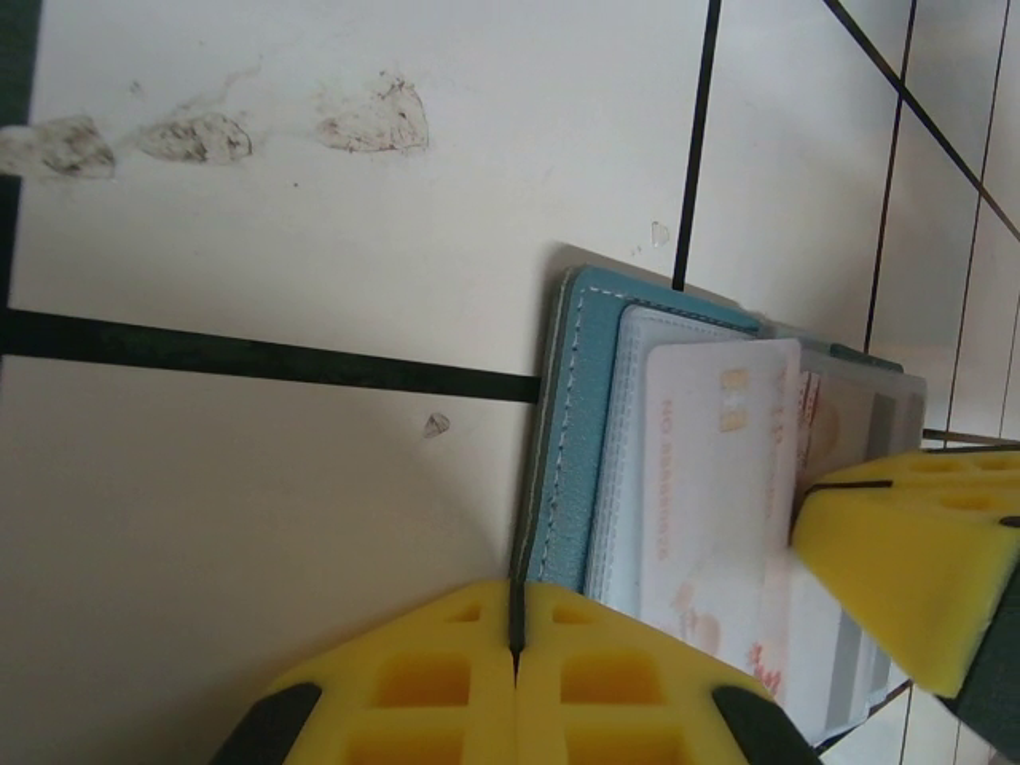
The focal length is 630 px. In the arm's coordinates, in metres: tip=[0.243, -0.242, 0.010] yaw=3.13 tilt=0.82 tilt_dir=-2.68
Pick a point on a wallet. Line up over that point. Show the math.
Wallet: at (571, 415)
Spot straight below the gripper: (501, 608)
Error right in the image ≈ 0.009 m
Error up in the image ≈ 0.029 m
Image right, in the arm's axes = (cos(yaw), sin(yaw)) = (cos(3.13), sin(3.13)) = (-1.000, 0.012)
Image up, in the arm's axes = (-sin(yaw), cos(yaw)) = (-0.012, -1.000)
Move = error right × image right + error up × image up = 0.009 × (-1.000, 0.012) + 0.029 × (-0.012, -1.000) = (-0.009, -0.029) m
Goal = tip + move = (0.243, -0.242) + (-0.009, -0.029) = (0.234, -0.271) m
Distance to move = √((-0.009)² + (-0.029)²) = 0.030 m
Lined up before the move (within 0.02 m)? 0.030 ≥ 0.02, so no
